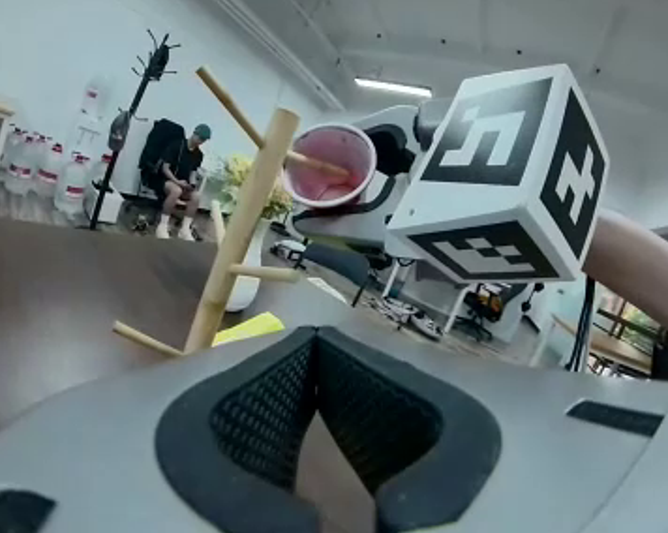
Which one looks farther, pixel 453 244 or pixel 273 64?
pixel 273 64

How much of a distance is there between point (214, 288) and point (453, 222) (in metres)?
0.168

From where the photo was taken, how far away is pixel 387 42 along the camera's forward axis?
11.195 feet

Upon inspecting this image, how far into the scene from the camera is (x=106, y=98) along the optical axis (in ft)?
6.613

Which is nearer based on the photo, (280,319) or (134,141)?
(280,319)

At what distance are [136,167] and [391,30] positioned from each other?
4.018 metres

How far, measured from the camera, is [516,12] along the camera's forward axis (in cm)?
207.1

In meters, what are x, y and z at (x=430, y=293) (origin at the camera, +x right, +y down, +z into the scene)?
(1.485, 0.452, 4.419)

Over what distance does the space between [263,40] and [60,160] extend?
286.0 cm

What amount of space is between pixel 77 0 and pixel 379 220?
11.394ft

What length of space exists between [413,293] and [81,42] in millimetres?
5333

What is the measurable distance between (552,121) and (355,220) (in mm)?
124

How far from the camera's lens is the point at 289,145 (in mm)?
186

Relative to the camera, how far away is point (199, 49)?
252.6 cm

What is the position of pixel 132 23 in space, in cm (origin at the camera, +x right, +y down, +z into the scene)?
(-209.7, -237.1, 176.3)

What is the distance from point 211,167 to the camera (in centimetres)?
356.2

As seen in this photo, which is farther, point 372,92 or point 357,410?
point 372,92

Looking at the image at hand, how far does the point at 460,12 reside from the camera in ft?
7.820

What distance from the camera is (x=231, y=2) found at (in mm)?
2161

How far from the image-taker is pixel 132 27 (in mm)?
1788

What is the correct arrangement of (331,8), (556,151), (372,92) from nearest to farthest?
(556,151)
(331,8)
(372,92)

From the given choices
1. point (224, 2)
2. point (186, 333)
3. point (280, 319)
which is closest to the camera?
point (186, 333)

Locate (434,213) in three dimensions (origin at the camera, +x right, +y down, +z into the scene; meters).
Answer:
(0.040, -0.020, 0.109)
